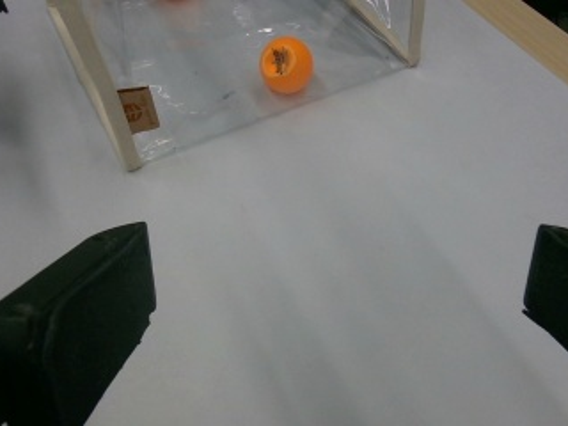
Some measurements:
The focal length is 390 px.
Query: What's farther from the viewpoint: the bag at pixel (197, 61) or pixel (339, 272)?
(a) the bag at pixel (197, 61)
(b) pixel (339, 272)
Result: (a)
